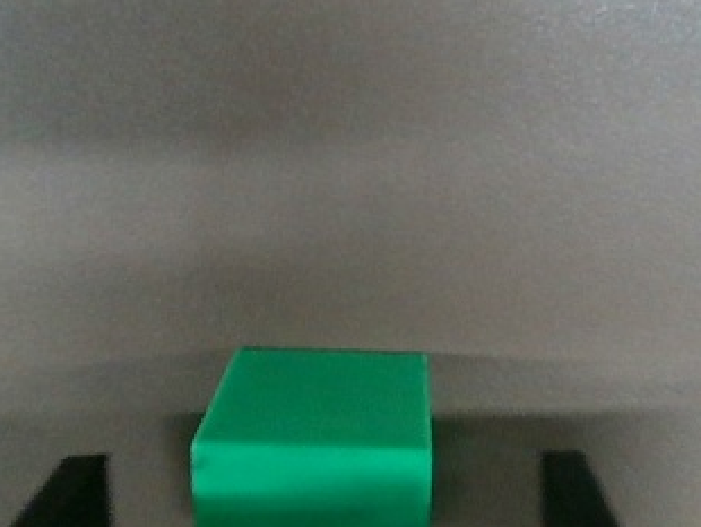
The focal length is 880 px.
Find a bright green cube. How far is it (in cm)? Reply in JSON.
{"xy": [315, 439], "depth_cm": 12.8}
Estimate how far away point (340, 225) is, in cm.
15.3
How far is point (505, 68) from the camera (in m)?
0.146
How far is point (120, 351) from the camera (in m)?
0.159
